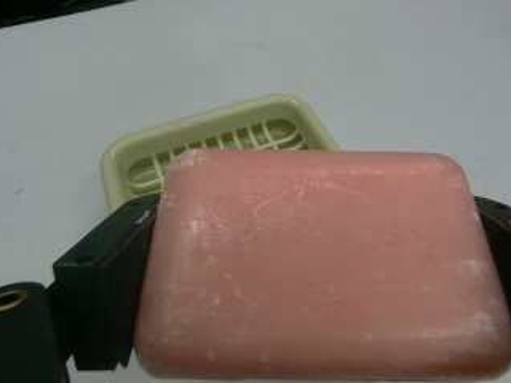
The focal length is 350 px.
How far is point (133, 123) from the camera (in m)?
0.238
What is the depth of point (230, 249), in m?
0.069
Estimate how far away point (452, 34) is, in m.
0.318
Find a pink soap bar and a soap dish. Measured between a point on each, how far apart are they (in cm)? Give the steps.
Pink soap bar: pixel (321, 275), depth ≈ 6.6 cm
Soap dish: pixel (272, 123), depth ≈ 21.7 cm
Gap across the image ≈ 5.9 cm
Depth gap = 21.7 − 6.6 = 15.1 cm
Straight-line distance = √(gap across the image² + depth gap²) = √(5.9² + 15.1²) = 16.2 cm
